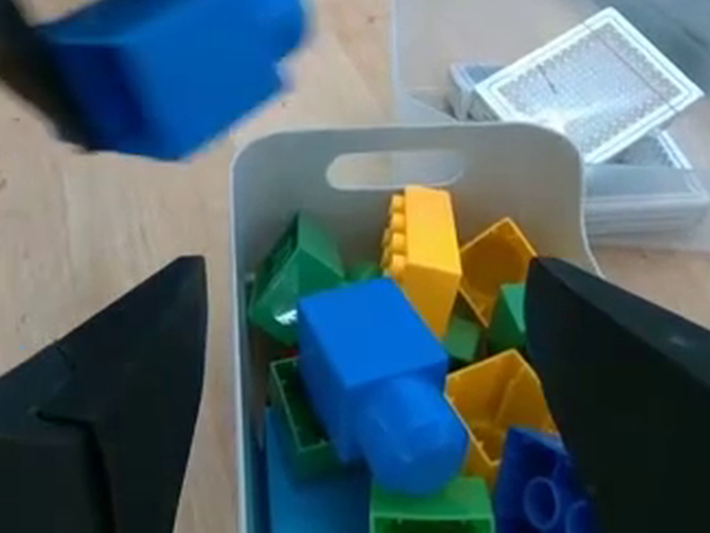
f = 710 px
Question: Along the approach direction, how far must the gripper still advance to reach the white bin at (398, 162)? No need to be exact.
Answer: The approach-axis offset between the TCP and the white bin at (398, 162) is 18 cm.

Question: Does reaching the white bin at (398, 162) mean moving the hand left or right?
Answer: Compared with the jaws, the white bin at (398, 162) is off to the right.

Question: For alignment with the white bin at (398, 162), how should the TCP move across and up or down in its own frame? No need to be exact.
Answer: The in-plane displacement from the gripper axis to the white bin at (398, 162) amounts to 3 cm right and 5 cm down.

